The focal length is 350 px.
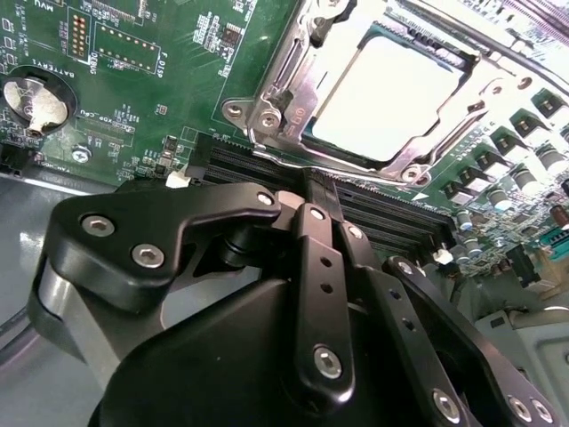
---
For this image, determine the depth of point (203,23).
10.9 cm

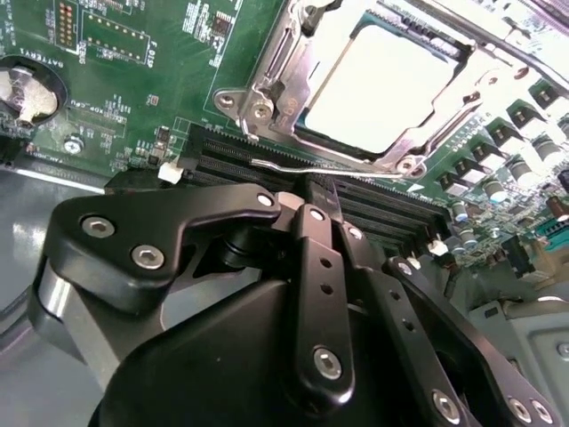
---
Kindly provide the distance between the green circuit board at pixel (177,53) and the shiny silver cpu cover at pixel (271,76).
3.2 cm

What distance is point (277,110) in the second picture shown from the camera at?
12.9 cm

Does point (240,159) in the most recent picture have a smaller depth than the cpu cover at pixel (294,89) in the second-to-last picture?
no

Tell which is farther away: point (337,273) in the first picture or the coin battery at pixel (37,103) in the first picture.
the coin battery at pixel (37,103) in the first picture

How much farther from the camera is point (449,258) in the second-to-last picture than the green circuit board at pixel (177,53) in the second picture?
6.8 cm

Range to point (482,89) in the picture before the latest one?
12.3 cm

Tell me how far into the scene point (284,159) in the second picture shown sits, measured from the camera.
15.5 cm

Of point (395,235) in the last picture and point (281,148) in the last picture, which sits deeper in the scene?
point (395,235) in the last picture

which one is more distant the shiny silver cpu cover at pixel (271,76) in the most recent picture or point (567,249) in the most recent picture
point (567,249) in the most recent picture

